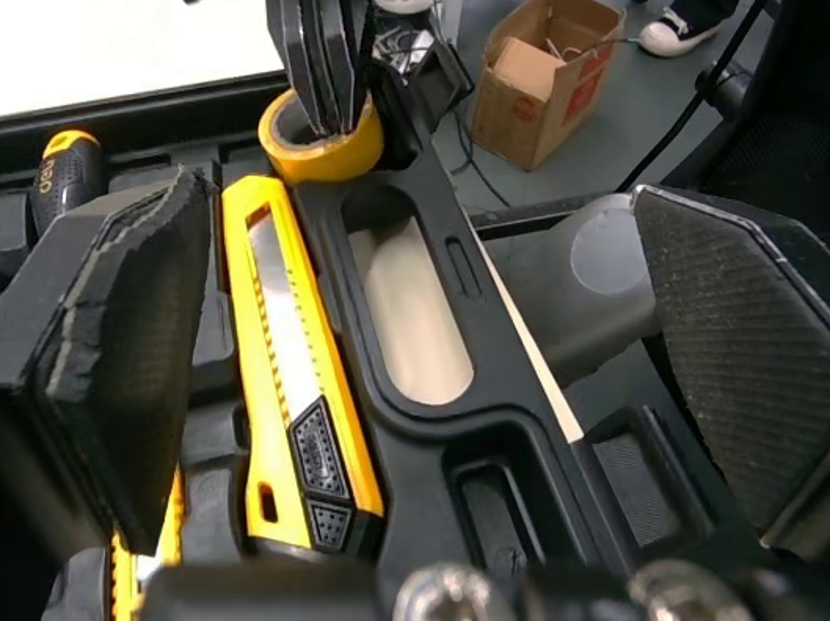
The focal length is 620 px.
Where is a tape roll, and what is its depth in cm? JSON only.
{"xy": [338, 159], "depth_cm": 22.0}
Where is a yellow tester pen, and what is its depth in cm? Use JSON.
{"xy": [313, 494], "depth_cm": 16.4}
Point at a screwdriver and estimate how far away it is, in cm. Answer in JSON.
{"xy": [68, 177], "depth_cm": 22.2}
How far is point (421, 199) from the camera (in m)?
0.218
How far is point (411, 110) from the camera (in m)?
0.237
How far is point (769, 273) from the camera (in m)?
0.068
